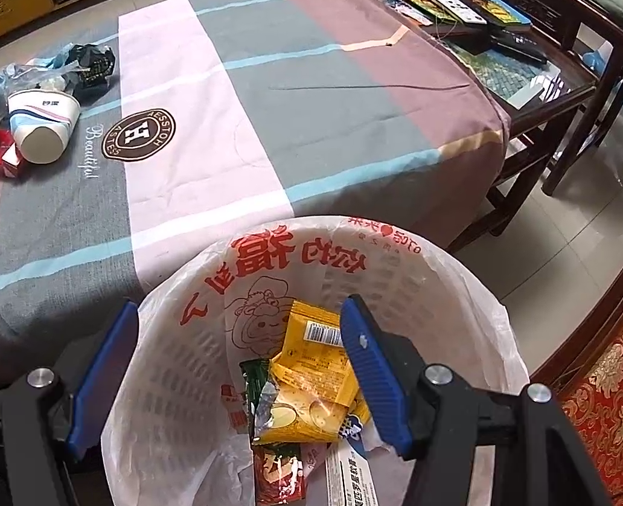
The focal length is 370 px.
Between pixel x=398, y=177 and pixel x=372, y=230, what's closest to the camera? Tell me briefly.
It's pixel x=372, y=230.
If I'm looking through this camera, how far away is pixel x=160, y=243? Give it in cm. Tell me briefly.
The camera is 27.3 cm from pixel x=160, y=243.
Does pixel x=434, y=22 or pixel x=223, y=314 sit farther from the camera? Tell me briefly.
Pixel x=434, y=22 sits farther back.
Which sits closer to the camera, pixel x=395, y=462 or pixel x=334, y=201, in this frame? Tell me briefly.
Pixel x=334, y=201, it seems.
Now find how far pixel x=160, y=243 is from pixel x=395, y=462. Give it in cm. Tell me briefly.
Close to 33.1 cm.
